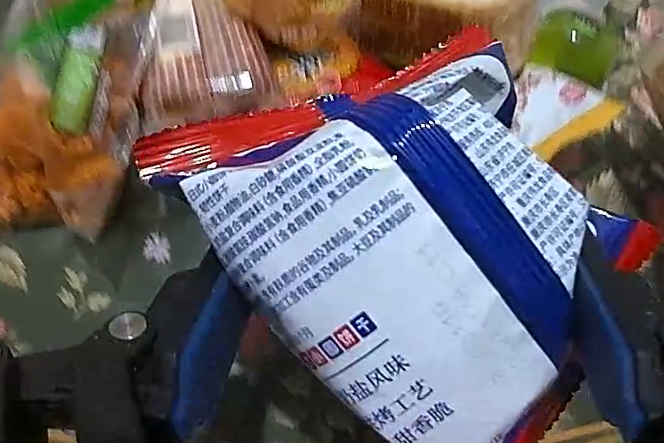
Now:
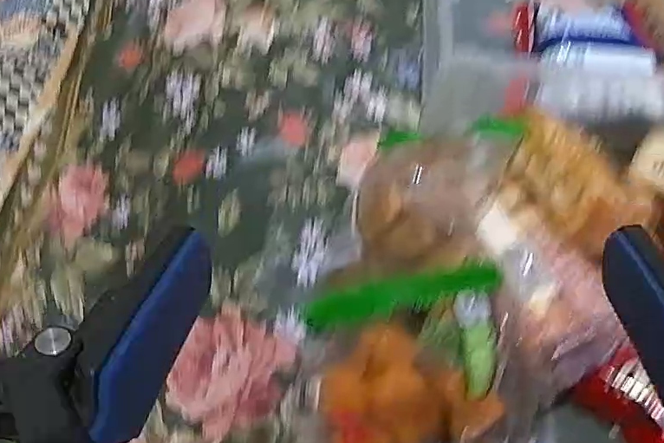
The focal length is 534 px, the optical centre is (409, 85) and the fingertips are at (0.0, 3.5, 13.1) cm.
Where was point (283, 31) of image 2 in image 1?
out of view
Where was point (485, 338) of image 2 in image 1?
[82, 64]
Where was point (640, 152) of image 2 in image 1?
out of view
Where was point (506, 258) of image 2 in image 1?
[165, 21]
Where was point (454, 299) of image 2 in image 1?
[76, 29]
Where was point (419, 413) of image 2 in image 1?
[32, 156]
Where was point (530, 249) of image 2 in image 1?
[197, 16]
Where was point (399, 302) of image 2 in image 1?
[36, 42]
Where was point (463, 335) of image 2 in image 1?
[62, 59]
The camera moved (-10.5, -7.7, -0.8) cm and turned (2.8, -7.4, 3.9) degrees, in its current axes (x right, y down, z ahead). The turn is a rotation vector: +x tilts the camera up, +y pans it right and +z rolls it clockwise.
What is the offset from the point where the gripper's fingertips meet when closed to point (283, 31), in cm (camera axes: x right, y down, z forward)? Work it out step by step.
Same point in image 1: out of view, so can't triangulate
Estimated depth ≈ 31.9 cm
Right of the camera ≈ -7.8 cm
Down from the camera ≈ -3.3 cm
From the fingertips = (right, down, depth) - fingertips = (-7.8, -3.3, 31.9) - (0.0, 3.5, 13.1) = (-7.8, -6.8, 18.8) cm
Would the fingertips close on that exact spot? no
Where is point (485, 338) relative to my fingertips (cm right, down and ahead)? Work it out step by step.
Same point in image 1: (82, 64)
Lens distortion: too large to triangulate
Estimated depth ≈ 16.3 cm
Right of the camera ≈ 2.5 cm
Down from the camera ≈ 8.5 cm
From the fingertips = (right, down, depth) - fingertips = (2.5, 8.5, 16.3) - (0.0, 3.5, 13.1) = (2.5, 5.0, 3.2) cm
Would the fingertips close on that exact spot? no
